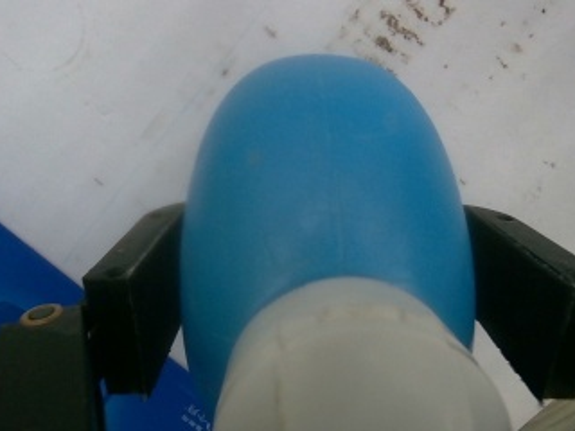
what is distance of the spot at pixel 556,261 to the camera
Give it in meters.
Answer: 0.076 m.
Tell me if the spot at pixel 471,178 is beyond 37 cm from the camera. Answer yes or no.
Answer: No.
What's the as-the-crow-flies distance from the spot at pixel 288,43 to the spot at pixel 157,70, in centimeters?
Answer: 7.2 cm.
